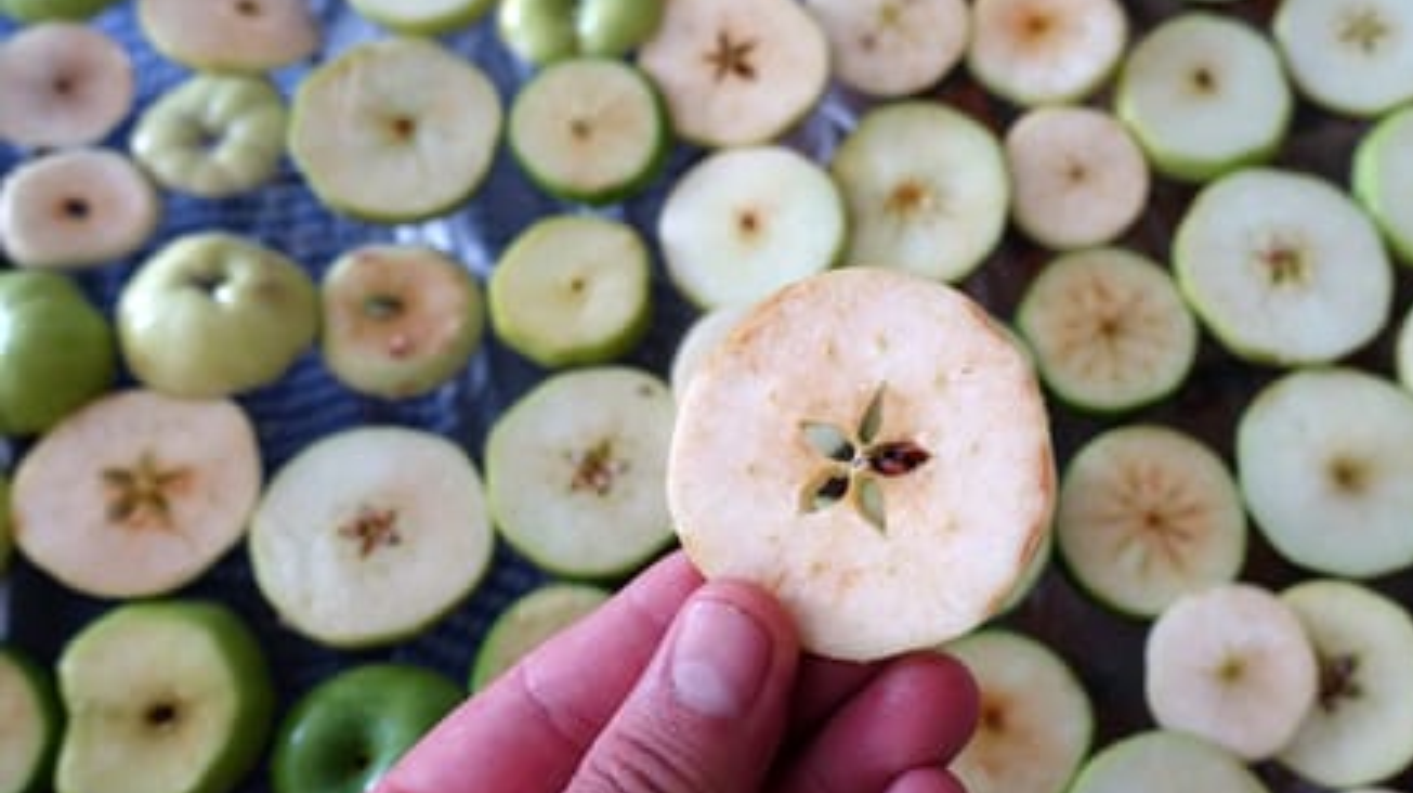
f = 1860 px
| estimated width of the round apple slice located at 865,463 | 6 cm |
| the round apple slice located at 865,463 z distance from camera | 28 cm |
